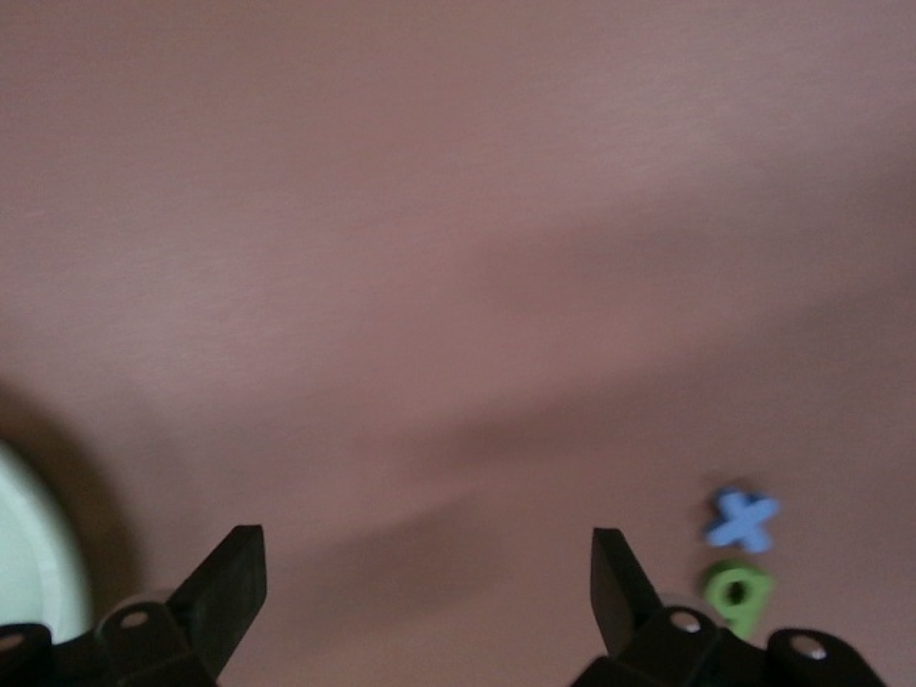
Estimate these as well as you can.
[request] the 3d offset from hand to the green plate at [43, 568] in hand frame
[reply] Left: 15.1 centimeters; down: 2.6 centimeters; forward: 4.5 centimeters.
